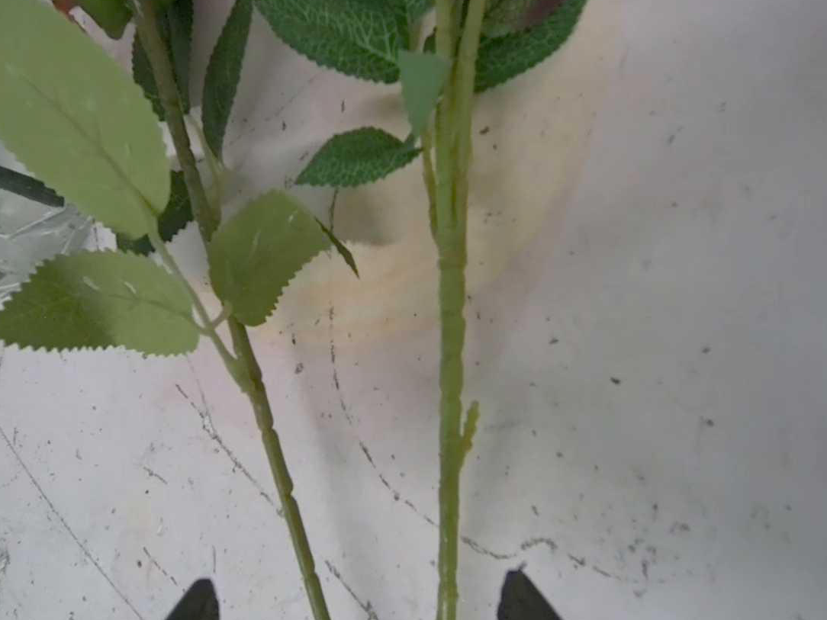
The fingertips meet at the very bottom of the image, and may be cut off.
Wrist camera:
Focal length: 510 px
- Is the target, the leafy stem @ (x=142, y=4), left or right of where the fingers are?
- Left, no doubt.
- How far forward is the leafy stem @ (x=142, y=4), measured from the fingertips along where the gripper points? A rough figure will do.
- Estimated 4 in.
